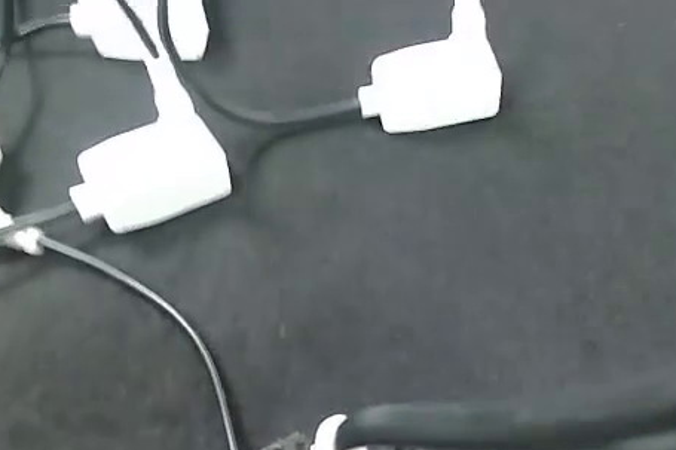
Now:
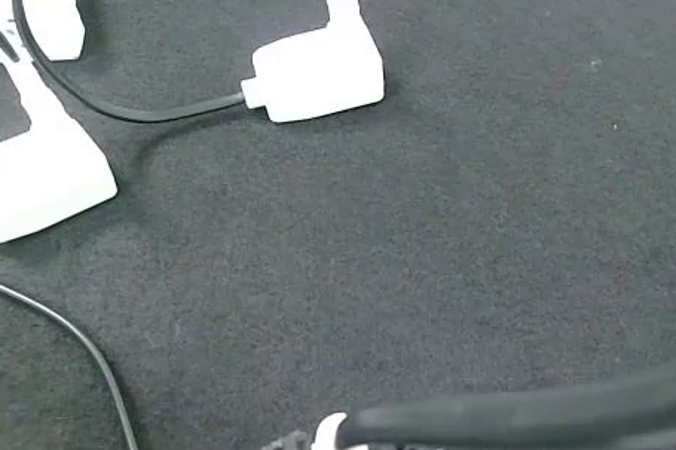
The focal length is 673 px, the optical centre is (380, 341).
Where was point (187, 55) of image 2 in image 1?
[306, 61]
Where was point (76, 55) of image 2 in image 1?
[200, 56]
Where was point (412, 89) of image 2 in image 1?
[529, 106]
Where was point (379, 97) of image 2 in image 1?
[495, 112]
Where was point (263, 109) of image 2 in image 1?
[377, 118]
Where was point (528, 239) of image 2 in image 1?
[642, 264]
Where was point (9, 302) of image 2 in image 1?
[123, 289]
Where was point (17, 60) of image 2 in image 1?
[157, 56]
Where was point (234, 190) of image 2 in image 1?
[343, 195]
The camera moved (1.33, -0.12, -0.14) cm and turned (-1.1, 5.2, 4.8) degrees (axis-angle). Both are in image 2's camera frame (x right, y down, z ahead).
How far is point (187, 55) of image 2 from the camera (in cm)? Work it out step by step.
In image 1: (306, 61)
Lens distortion: small
Corrected for the turn = (306, 61) rotated by (1.1, -5.2, -4.8) degrees = (218, 51)
Parallax in x = 218 - 187 = 31 px
Pixels from centre = 218 - 380 = -162 px
Depth = (focal length × move right - pixels from centre × move ahead) / parallax = (673 × 1.33 - (-162) × (-0.14)) / 31 = (895.09 - 22.68) / 31 = 872.41 / 31 = 28.1 cm
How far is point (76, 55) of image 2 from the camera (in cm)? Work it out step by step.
In image 1: (200, 56)
Lens distortion: small
Corrected for the turn = (200, 56) rotated by (1.1, -5.2, -4.8) degrees = (106, 51)
Parallax in x = 106 - 76 = 30 px
Pixels from centre = 106 - 380 = -274 px
Depth = (focal length × move right - pixels from centre × move ahead) / parallax = (673 × 1.33 - (-274) × (-0.14)) / 30 = (895.09 - 38.36) / 30 = 856.73 / 30 = 28.6 cm
